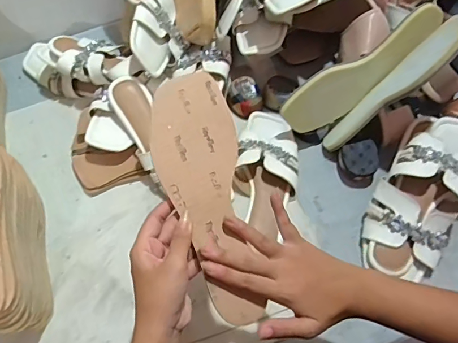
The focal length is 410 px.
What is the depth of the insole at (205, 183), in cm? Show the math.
Edge pixels: (189, 73), (230, 324)
Real span ≈ 24.4 cm
Apparent span = √((230 - 189)² + (324 - 73)²) = 254 px
Depth = focal length × real span / apparent span = 410 × 24.4 / 254 = 39.4 cm
